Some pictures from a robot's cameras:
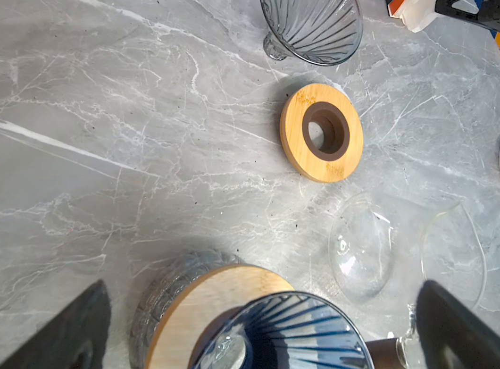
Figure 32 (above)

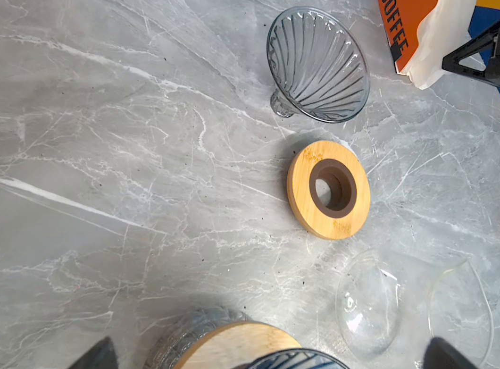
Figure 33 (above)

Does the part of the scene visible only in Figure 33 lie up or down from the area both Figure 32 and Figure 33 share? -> up
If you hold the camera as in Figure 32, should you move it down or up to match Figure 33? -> up
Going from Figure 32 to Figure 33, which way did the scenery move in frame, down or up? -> down
